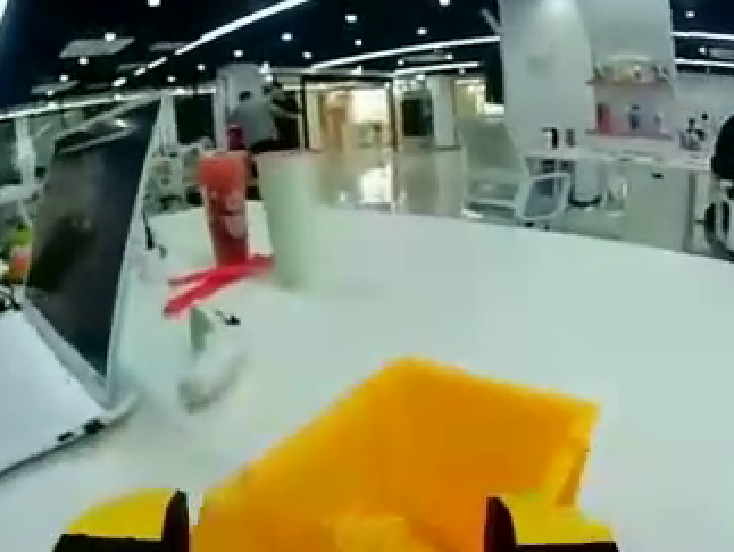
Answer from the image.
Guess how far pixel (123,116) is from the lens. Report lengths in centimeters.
37
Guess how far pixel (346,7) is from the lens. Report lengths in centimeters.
443
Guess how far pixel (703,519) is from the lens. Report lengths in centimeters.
20
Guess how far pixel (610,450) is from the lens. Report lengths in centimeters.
28
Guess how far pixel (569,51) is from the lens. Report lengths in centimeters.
404
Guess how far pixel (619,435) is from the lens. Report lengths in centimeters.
29
